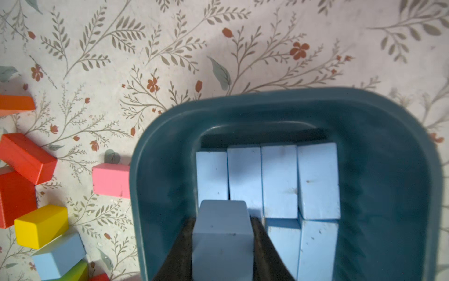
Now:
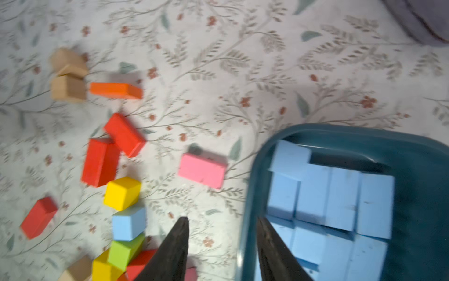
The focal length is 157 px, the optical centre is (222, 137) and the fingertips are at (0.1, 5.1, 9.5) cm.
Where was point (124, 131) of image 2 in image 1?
[22, 155]
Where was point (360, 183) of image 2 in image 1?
[298, 159]
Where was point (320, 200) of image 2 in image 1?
[256, 189]
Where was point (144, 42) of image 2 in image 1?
[14, 33]
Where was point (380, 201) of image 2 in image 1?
[324, 177]
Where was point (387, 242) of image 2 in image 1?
[337, 222]
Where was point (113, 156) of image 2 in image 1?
[21, 186]
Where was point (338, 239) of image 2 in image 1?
[283, 230]
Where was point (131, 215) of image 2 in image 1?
[51, 251]
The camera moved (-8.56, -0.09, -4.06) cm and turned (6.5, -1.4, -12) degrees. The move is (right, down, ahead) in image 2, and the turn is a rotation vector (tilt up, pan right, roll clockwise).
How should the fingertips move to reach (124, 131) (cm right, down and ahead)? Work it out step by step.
Match in image 1: (22, 155)
Lens distortion: small
Without the rotation = (22, 155) rotated by (-6.5, 1.4, 12) degrees = (30, 131)
Shift in x = 30 − 124 = -94 px
Pixels from centre = 30 − 222 = -192 px
Depth = (focal length × move right − pixels from centre × move ahead) / shift = (157 × (-8.56) − (-192) × (-4.06)) / (-94) = (-1343.92 − 779.52) / (-94) = -2123.44 / (-94) = 22.6 cm
Right of the camera = (x − centre x) × depth / focal length = (124 − 222) × 22.6 / 157 = -14.1 cm
Down from the camera = (y − centre y) × depth / focal length = (131 − 137) × 22.6 / 157 = -0.9 cm
From the fingertips = (right, down, depth) − fingertips = (-14.1, -0.9, 22.6) − (0.1, 5.1, 9.5) = (-14.2, -6.0, 13.1) cm
Between the fingers? no
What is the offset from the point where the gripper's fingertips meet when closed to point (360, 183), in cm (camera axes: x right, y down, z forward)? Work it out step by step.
Match in image 1: (298, 159)
Lens distortion: small
Without the rotation = (298, 159) rotated by (-6.5, 1.4, 12) degrees = (297, 194)
Shift in x = 297 − 360 = -63 px
Pixels from centre = 297 − 222 = 75 px
Depth = (focal length × move right − pixels from centre × move ahead) / shift = (157 × (-8.56) − 75 × (-4.06)) / (-63) = (-1343.92 − (-304.5)) / (-63) = -1039.42 / (-63) = 16.5 cm
Right of the camera ≈ 14.5 cm
Down from the camera ≈ 4.5 cm
From the fingertips = (right, down, depth) − fingertips = (14.5, 4.5, 16.5) − (0.1, 5.1, 9.5) = (14.4, -0.6, 7.0) cm
Between the fingers? no
